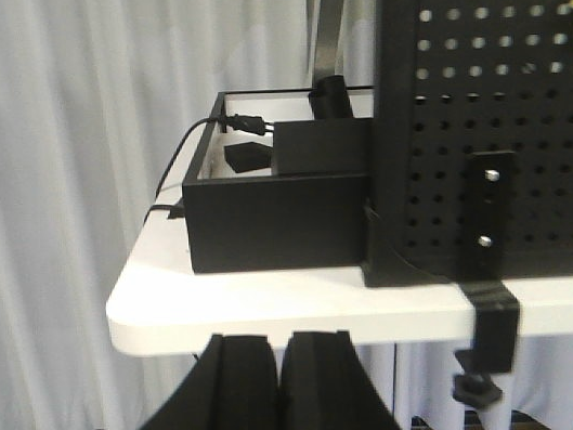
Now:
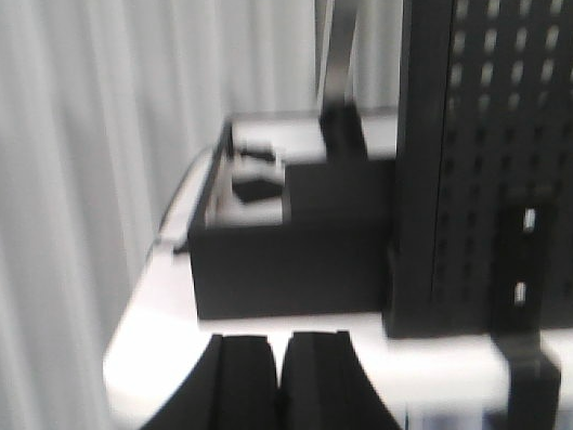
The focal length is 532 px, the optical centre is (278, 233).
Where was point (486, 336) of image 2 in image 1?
[454, 284]
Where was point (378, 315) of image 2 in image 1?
[357, 268]
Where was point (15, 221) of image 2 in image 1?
[14, 194]
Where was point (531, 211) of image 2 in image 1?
[493, 170]
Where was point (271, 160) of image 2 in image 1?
[262, 133]
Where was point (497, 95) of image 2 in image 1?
[461, 64]
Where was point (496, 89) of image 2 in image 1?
[460, 59]
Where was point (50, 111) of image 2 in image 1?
[47, 85]
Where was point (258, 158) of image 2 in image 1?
[249, 131]
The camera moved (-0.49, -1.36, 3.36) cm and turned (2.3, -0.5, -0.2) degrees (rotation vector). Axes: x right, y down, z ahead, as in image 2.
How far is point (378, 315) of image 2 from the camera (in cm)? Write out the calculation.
Same point in image 1: (357, 268)
Lens distortion: small
With the camera's turn undone = (357, 268) rotated by (-2.3, 0.5, 0.2) degrees = (362, 290)
Disparity in y = 290 - 315 = -25 px
Pixels from centre = 290 - 233 = 57 px
Depth = (focal length * move down - pixels from centre * move ahead) / disparity = (532 * (-1.36) - 57 * 3.36) / (-25) = (-723.52 - 191.52) / (-25) = -915.04 / (-25) = 36.6 cm
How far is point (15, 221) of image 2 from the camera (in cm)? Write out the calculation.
Same point in image 1: (14, 194)
Lens distortion: small
With the camera's turn undone = (14, 194) rotated by (-2.3, 0.5, 0.2) degrees = (20, 215)
Disparity in y = 215 - 221 = -6 px, too small to triangulate
Estimated depth ~ 107.7 cm
